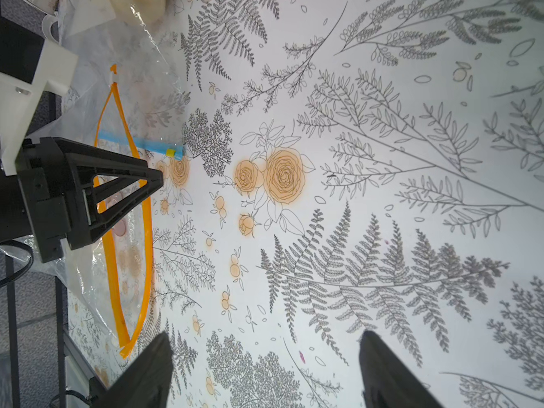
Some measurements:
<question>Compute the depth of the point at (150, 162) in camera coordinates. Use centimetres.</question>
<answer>It's about 34.6 cm away.</answer>
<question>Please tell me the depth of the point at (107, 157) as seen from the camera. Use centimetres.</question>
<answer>21.7 cm or so.</answer>
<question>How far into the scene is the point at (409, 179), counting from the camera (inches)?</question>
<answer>Roughly 6.3 in.</answer>
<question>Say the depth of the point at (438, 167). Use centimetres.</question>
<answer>Close to 15.0 cm.</answer>
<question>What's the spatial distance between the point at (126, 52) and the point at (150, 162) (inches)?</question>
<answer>Best guess: 6.2 in.</answer>
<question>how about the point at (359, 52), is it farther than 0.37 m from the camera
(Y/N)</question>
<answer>N.</answer>
